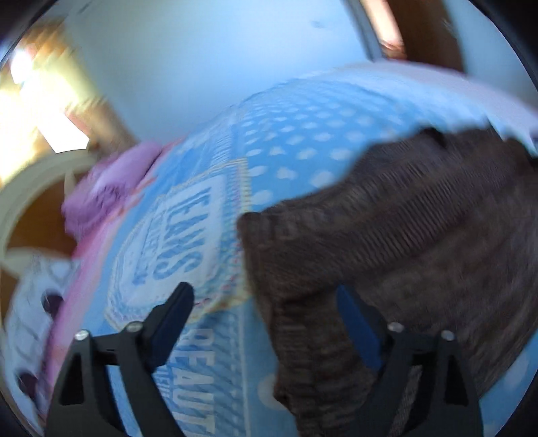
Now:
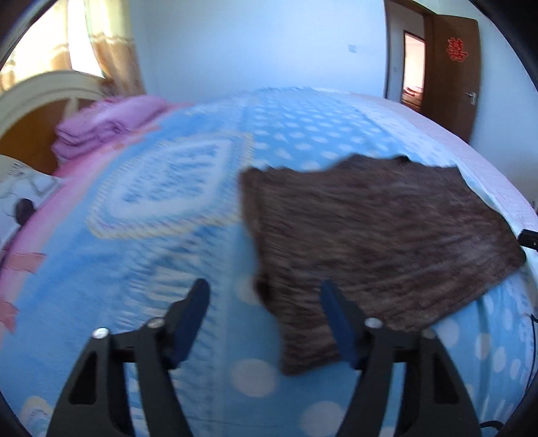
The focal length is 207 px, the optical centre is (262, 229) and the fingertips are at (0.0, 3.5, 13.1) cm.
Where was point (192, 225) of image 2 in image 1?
[198, 308]
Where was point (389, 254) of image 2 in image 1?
[452, 302]
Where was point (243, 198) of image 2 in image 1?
[245, 259]
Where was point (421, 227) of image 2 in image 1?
[484, 237]
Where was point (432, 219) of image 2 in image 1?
[493, 214]
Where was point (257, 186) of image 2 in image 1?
[255, 243]
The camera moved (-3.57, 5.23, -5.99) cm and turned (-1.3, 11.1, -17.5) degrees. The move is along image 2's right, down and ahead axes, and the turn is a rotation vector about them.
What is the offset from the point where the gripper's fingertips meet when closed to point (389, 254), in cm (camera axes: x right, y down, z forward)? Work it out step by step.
Same point in image 1: (452, 302)
Lens distortion: too large to triangulate
Estimated depth ≈ 17.3 cm
Right of the camera ≈ 12.4 cm
Down from the camera ≈ 2.4 cm
From the fingertips = (right, down, depth) − fingertips = (12.4, 2.4, 17.3) − (0.0, 3.5, 13.1) = (12.4, -1.1, 4.2) cm
Would closing now pinch that exact spot? no
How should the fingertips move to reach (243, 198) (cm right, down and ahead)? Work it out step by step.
Same point in image 1: (245, 259)
Lens distortion: small
With the camera's turn undone = (245, 259) rotated by (1.3, -11.1, 17.5) degrees = (196, 242)
Disparity in x = 196 − 243 = -47 px
Pixels from centre = 196 − 262 = -66 px
Depth = (focal length × move right − pixels from centre × move ahead) / disparity = (207 × (-3.57) − (-66) × (-5.99)) / (-47) = (-738.99 − 395.34) / (-47) = -1134.33 / (-47) = 24.1 cm
Right of the camera = (x − centre x) × depth / focal length = (243 − 262) × 24.1 / 207 = -2.2 cm
Down from the camera = (y − centre y) × depth / focal length = (198 − 229) × 24.1 / 207 = -3.6 cm
From the fingertips = (right, down, depth) − fingertips = (-2.2, -3.6, 24.1) − (0.0, 3.5, 13.1) = (-2.2, -7.1, 11.0) cm
Would closing now pinch that exact spot? no
